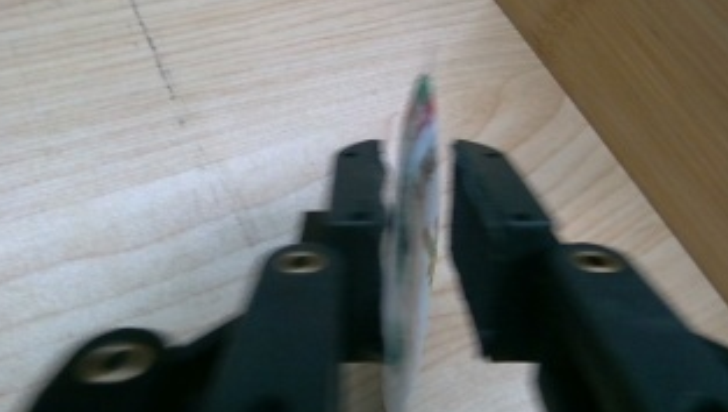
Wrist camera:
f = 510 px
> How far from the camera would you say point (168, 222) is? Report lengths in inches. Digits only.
5.9
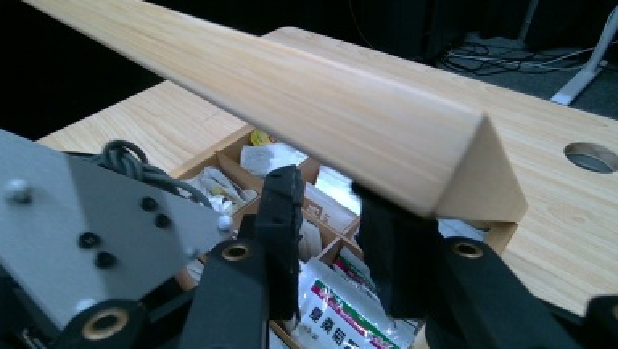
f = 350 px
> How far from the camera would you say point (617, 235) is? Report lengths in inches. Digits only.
11.8
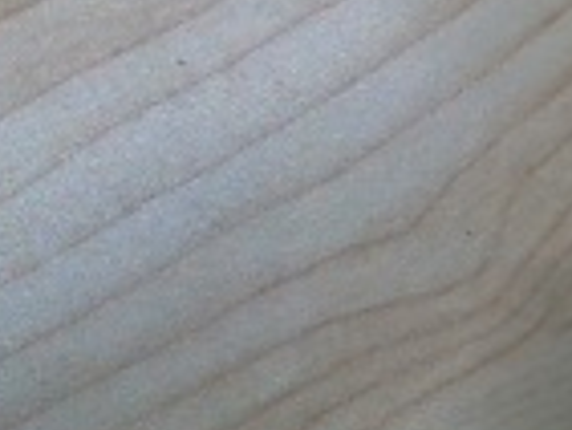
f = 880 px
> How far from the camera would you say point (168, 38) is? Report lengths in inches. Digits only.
4.5
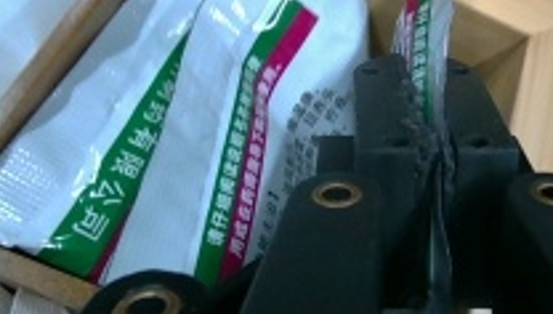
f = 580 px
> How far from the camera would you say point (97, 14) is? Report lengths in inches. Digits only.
3.7
